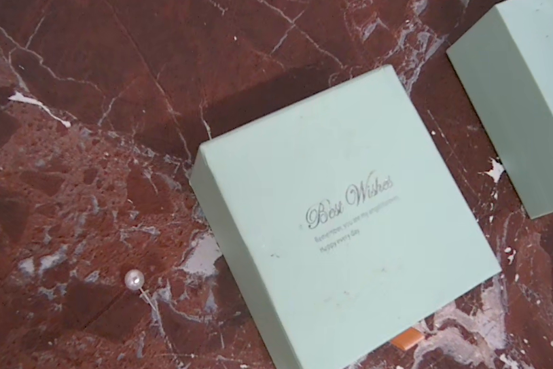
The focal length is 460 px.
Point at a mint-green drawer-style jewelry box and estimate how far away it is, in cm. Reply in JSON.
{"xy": [349, 236], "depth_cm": 17.2}
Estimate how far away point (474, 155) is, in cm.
23.3
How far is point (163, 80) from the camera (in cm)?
20.8
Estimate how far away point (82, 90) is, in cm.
20.0
